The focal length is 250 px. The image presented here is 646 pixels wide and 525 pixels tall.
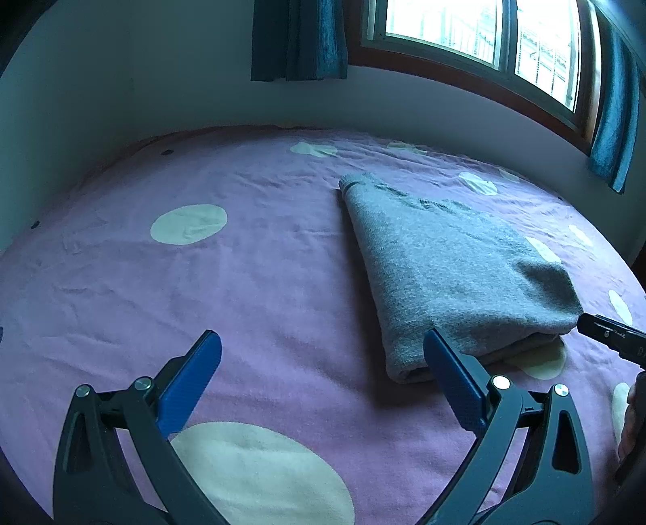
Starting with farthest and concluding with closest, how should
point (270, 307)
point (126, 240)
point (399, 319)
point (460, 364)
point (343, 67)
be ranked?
point (343, 67) → point (126, 240) → point (270, 307) → point (399, 319) → point (460, 364)

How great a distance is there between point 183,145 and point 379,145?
1.699 feet

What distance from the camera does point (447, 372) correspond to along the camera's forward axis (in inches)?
3.14

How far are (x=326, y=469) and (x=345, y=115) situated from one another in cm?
78.7

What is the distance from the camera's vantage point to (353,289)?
0.215 meters

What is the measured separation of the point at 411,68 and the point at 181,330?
0.833 metres

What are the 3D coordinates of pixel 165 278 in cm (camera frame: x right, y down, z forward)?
(-14.9, 1.7, 20.2)

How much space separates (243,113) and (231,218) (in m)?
0.577

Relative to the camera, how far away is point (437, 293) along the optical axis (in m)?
0.172

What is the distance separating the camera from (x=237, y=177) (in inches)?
14.73

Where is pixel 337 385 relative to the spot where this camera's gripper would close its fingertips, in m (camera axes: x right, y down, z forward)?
(0.010, 0.049, 0.018)

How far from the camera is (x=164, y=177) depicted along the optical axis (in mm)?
381

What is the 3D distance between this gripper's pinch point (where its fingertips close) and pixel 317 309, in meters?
0.066

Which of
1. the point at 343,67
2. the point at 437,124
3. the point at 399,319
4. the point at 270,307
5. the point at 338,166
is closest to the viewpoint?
the point at 399,319

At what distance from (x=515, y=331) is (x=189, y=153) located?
25.78 inches

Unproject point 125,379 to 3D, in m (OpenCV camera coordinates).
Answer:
(-0.148, 0.090, 0.125)

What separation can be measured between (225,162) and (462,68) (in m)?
0.767

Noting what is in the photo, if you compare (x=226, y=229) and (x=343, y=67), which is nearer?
(x=226, y=229)

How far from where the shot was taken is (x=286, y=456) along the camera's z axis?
4.30 inches

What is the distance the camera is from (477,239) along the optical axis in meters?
0.259

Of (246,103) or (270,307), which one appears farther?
(246,103)

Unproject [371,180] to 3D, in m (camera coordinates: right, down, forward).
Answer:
(0.076, -0.124, 0.368)

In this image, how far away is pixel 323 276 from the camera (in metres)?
0.224

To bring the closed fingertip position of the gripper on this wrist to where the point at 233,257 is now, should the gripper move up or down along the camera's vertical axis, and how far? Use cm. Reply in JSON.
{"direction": "up", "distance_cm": 3.8}

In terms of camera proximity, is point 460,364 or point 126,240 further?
point 126,240

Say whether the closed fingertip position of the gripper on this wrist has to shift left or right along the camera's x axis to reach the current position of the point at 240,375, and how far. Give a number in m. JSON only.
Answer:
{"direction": "left", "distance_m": 0.055}

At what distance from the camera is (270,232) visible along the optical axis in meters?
0.271
